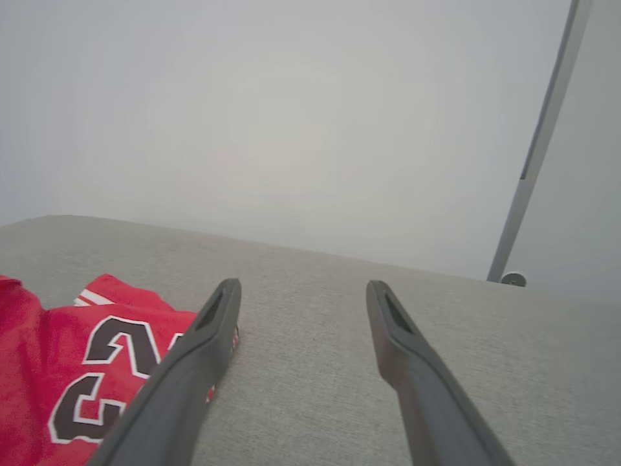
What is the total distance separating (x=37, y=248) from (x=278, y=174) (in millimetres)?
384

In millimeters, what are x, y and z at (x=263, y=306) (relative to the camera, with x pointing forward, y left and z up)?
(315, 46, -73)

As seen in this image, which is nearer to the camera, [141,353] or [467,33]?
[141,353]

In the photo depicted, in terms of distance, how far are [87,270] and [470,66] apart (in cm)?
57.8

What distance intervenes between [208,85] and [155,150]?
0.171 m

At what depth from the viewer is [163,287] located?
13.37 inches

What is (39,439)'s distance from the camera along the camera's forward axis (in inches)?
6.74

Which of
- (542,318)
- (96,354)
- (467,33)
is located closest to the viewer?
(96,354)

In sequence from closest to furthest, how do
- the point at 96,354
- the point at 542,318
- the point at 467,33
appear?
the point at 96,354 → the point at 542,318 → the point at 467,33

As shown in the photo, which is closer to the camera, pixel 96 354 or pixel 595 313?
pixel 96 354

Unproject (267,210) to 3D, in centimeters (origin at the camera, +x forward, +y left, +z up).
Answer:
(62.1, 8.4, 4.4)

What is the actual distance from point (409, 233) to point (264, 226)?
278 mm

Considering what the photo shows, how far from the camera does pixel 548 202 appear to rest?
540 millimetres

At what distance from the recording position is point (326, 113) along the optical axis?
524mm

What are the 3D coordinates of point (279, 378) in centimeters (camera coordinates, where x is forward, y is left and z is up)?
(24.0, 2.3, -11.0)

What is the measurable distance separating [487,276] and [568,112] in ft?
0.964

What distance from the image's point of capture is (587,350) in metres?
0.286

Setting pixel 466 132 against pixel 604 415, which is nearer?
pixel 604 415

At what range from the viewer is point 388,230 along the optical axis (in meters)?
0.593

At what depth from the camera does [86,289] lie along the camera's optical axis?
295 millimetres

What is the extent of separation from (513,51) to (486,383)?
43.8 centimetres

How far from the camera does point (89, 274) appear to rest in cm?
36.1

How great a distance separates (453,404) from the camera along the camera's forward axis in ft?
0.210
